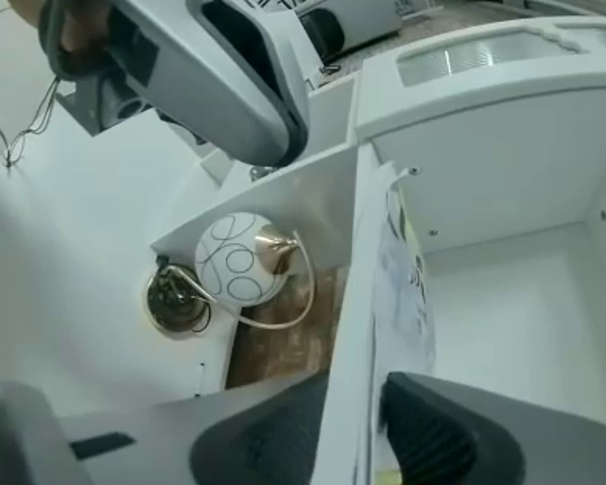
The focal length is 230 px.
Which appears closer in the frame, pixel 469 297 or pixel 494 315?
pixel 494 315

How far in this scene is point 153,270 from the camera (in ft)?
1.667

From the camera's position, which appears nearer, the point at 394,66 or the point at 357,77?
the point at 394,66

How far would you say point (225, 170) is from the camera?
0.655 meters

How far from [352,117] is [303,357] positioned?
46.1cm

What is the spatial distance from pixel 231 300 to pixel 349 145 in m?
0.235

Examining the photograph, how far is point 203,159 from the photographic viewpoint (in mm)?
648

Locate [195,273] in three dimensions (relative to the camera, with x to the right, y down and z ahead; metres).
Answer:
(-0.246, 0.068, 0.536)

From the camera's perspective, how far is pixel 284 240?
0.300 meters

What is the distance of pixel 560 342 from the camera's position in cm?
17.7

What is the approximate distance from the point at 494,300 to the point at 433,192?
0.625 ft

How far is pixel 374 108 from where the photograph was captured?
9.08 inches

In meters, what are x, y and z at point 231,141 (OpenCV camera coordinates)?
(-0.027, -0.037, 0.085)

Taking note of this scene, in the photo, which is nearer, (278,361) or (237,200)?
(237,200)

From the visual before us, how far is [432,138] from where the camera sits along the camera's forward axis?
208 mm

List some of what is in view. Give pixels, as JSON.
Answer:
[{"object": "book", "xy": [396, 281]}]

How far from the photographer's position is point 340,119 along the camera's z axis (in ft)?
1.557

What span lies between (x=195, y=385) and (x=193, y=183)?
50.6cm
